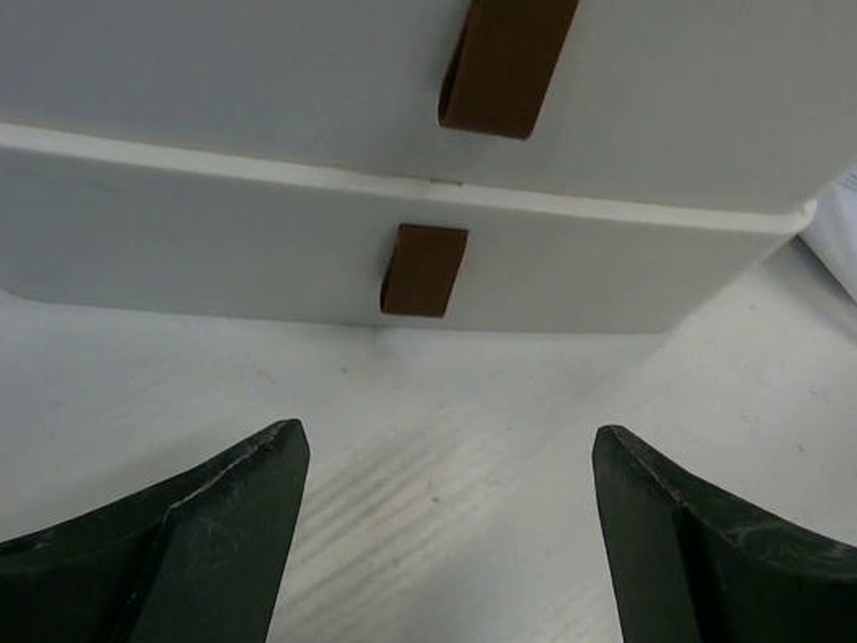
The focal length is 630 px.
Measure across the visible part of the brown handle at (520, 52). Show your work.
True size ≈ 2.1 cm
Endpoints: (462, 33), (554, 64)
Size in pixels = √((554 − 462)² + (64 − 33)²) = 97 px
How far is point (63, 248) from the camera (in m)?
0.179
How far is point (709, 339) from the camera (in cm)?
27.8
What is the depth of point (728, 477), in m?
0.252
